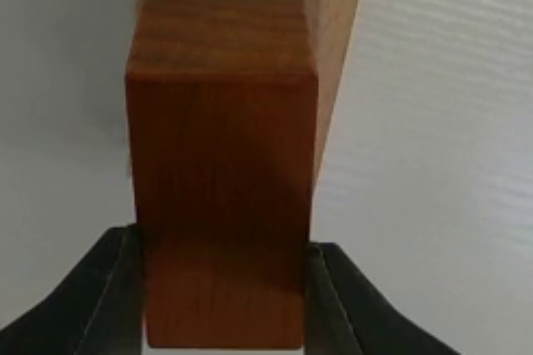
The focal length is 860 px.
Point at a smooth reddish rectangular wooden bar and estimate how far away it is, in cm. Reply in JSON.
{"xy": [222, 70], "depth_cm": 13.0}
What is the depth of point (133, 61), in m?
0.132
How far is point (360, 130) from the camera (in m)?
0.229
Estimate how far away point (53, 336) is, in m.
0.094
